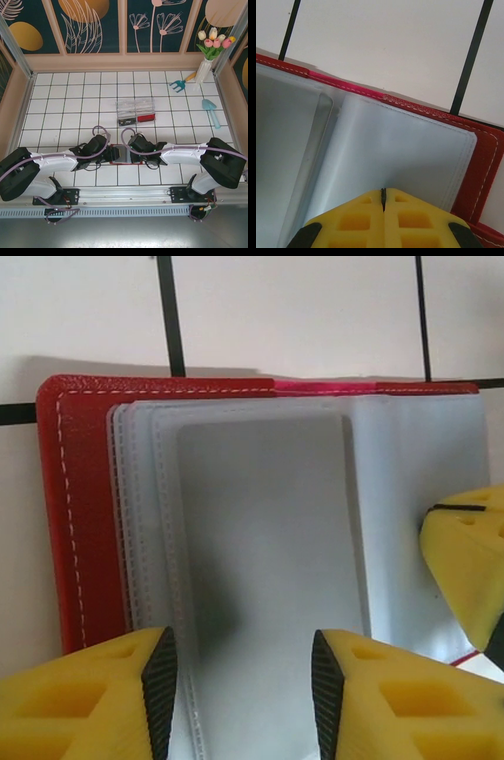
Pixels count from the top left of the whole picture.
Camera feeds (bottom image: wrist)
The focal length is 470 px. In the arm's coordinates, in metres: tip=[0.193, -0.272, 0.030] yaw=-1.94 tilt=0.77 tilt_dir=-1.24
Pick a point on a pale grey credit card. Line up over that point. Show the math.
Pale grey credit card: pixel (263, 537)
Where the gripper would land: (214, 635)
Offset right in the image ≈ 0.013 m
Offset up in the image ≈ 0.021 m
Image right, in the arm's axes = (cos(yaw), sin(yaw)) = (cos(-1.94), sin(-1.94)) = (-0.361, -0.933)
Image up, in the arm's axes = (-sin(yaw), cos(yaw)) = (0.933, -0.361)
Move = offset right × image right + offset up × image up = 0.013 × (-0.361, -0.933) + 0.021 × (0.933, -0.361) = (0.015, -0.020) m
Target = tip + move = (0.193, -0.272) + (0.015, -0.020) = (0.208, -0.292) m
Length of the move = √(0.015² + (-0.020)²) = 0.025 m
Lined up before the move (within 0.02 m)? 0.025 ≥ 0.02, so no
